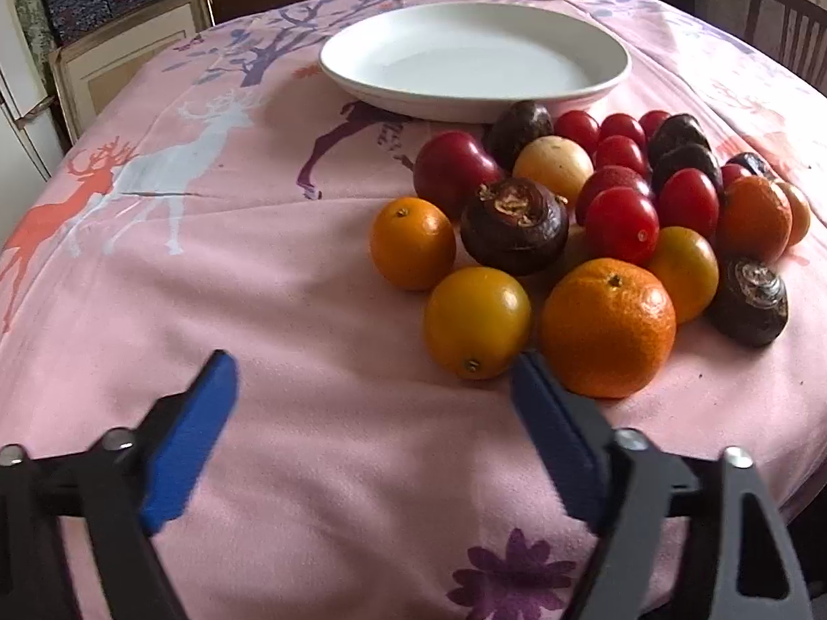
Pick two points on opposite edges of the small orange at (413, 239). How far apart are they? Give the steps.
Physical size: about 3.7 cm
Edge pixels: (413, 197), (413, 290)
Apparent size = 290 - 197 = 93 px
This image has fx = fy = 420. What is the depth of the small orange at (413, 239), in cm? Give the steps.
Depth = focal length * physical size / apparent size = 420 * 3.7 / 93 = 16.7 cm
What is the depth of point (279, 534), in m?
0.100
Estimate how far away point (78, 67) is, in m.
1.078
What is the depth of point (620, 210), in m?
0.127
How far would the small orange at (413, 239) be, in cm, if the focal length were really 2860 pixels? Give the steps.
Depth = focal length * physical size / apparent size = 2860 * 3.7 / 93 = 113.8 cm
